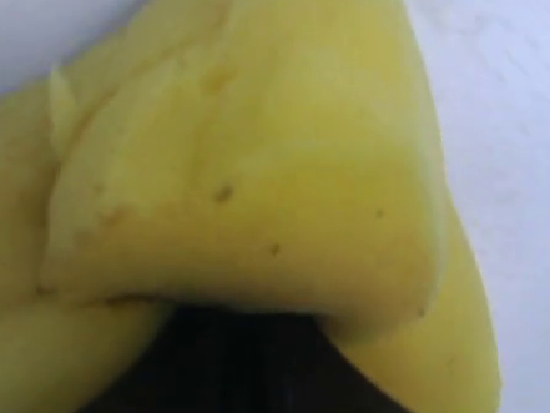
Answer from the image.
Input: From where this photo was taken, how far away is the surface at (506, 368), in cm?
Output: ~14.8 cm
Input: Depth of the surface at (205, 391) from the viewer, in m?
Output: ~0.076 m
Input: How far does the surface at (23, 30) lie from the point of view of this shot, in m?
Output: ~0.113 m
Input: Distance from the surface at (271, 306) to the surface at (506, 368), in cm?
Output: ~7.4 cm
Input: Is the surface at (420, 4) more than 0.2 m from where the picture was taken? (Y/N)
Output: N
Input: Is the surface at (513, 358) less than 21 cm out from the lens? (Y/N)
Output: Y
